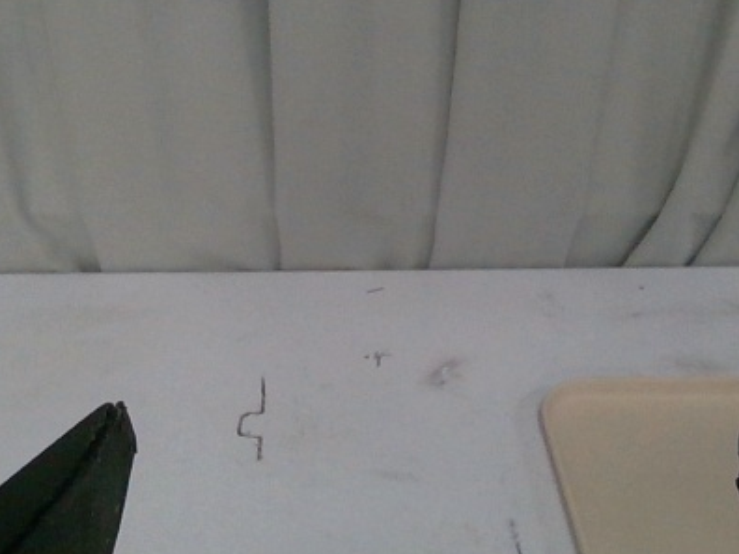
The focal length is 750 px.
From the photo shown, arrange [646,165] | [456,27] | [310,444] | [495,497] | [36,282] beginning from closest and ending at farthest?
[495,497], [310,444], [456,27], [646,165], [36,282]

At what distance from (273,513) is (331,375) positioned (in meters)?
0.120

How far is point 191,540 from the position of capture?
0.393 metres

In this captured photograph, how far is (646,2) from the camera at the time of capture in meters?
0.483

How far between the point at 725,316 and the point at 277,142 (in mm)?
363

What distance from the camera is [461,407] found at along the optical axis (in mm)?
483

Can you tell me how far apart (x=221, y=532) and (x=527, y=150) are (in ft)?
1.076

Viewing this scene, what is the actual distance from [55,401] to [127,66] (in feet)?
0.741

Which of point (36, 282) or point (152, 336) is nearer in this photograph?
point (152, 336)

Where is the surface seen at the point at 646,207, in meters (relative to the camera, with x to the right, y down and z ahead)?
(0.216, -0.054, 0.585)

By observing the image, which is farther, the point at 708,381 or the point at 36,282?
the point at 36,282

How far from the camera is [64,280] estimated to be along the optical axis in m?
0.603

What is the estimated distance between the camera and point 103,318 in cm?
55.6

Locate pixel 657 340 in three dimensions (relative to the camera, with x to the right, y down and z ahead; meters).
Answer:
(0.209, 0.046, 0.547)

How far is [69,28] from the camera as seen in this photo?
47.1cm

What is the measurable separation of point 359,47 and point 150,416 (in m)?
0.274

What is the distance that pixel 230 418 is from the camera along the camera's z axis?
47.1 centimetres

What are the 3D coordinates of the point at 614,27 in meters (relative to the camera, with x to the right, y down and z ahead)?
(0.160, -0.163, 0.484)

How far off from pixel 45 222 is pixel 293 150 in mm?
208

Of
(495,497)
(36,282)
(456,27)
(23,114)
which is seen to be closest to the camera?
(495,497)

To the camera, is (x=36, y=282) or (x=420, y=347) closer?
(x=420, y=347)

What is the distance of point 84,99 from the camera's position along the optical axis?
50.1 centimetres

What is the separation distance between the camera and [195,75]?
0.496m
